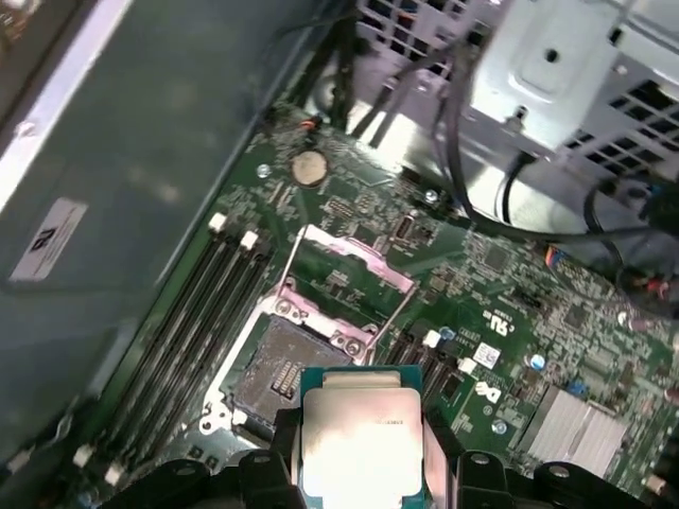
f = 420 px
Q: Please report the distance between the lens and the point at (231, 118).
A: 22 centimeters
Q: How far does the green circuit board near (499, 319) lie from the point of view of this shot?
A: 25 centimeters
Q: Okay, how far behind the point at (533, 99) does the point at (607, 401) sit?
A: 7 centimeters
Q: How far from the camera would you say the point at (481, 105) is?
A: 17 centimeters
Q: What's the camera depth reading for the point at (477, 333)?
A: 25 centimeters
